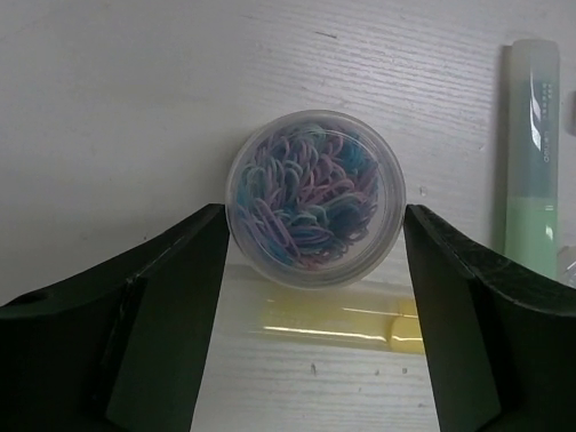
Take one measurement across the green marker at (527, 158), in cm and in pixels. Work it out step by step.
Physical size ~ 2.1 cm
Edges: (509, 158), (557, 159)
Apparent size = sqrt((557 - 509)**2 + (159 - 158)**2) = 48 px
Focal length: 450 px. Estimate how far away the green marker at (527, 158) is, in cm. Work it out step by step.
Distance from the camera = focal length * physical size / apparent size = 450 * 2.1 / 48 = 19.7 cm
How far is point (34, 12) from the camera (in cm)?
17.1
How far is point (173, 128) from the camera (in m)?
0.18
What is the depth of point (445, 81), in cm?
20.7
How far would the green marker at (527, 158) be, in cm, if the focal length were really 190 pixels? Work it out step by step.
Distance from the camera = focal length * physical size / apparent size = 190 * 2.1 / 48 = 8.3 cm
